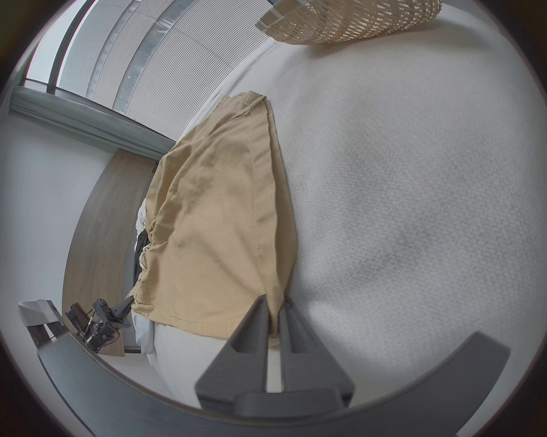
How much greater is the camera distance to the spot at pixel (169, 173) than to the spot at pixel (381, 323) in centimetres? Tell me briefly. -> Looks like 20.4 centimeters.
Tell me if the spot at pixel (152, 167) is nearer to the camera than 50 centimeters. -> no
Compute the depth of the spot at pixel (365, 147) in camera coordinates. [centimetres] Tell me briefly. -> 6.5 centimeters.
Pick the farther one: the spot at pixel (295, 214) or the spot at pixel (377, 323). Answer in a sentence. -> The farther one is the spot at pixel (295, 214).
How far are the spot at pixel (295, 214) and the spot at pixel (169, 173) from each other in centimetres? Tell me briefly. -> Approximately 28.3 centimeters.
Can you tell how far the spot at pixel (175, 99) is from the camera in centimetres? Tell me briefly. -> About 78.8 centimeters from the camera.
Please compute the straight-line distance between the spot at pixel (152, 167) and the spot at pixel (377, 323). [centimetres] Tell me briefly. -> Roughly 158.7 centimeters in a straight line.
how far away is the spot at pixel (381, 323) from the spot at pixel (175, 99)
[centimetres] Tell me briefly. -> Looks like 143.3 centimeters.
